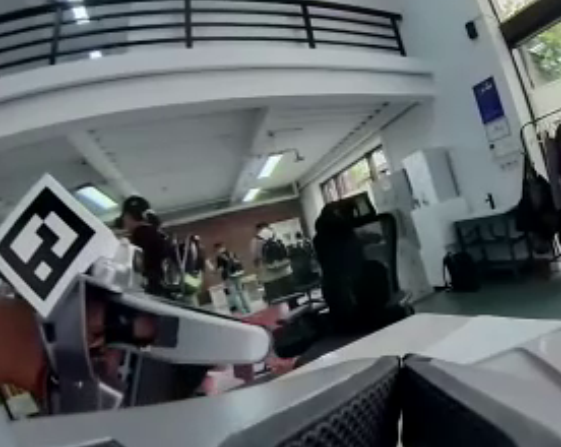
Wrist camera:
Question: The surface at (505, 218) or the surface at (303, 165): which one is nearer the camera? Tell me briefly.
Answer: The surface at (505, 218) is closest.

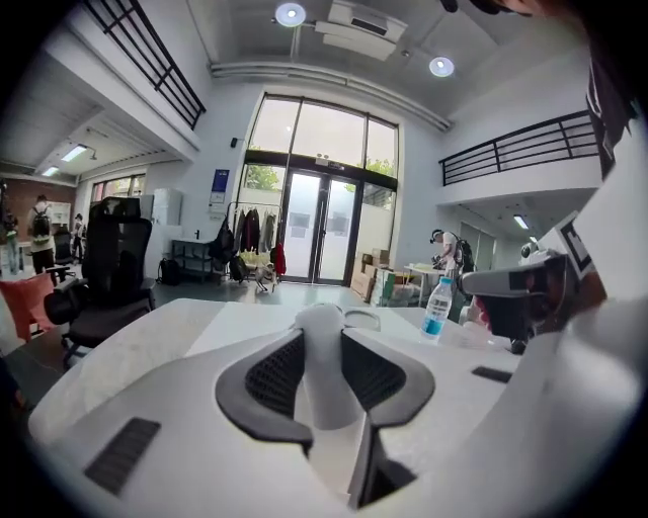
Question: The surface at (226, 149) or the surface at (393, 257): which one is nearer the camera? Tell me briefly.
Answer: The surface at (226, 149) is closest.

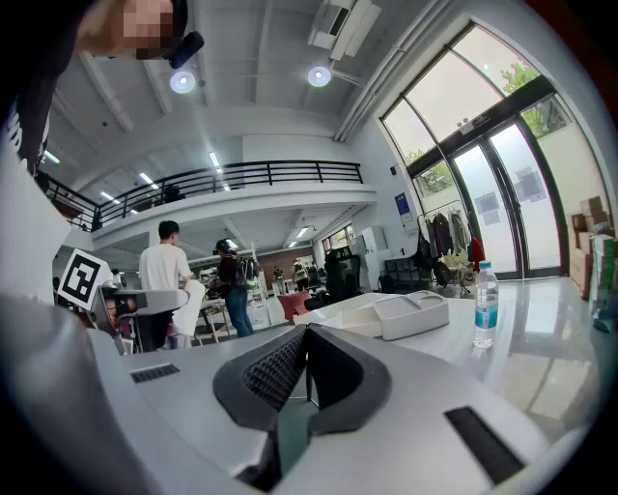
Question: The surface at (185, 190) or the surface at (231, 267): which one is nearer the camera? Tell me briefly.
Answer: The surface at (231, 267) is closest.

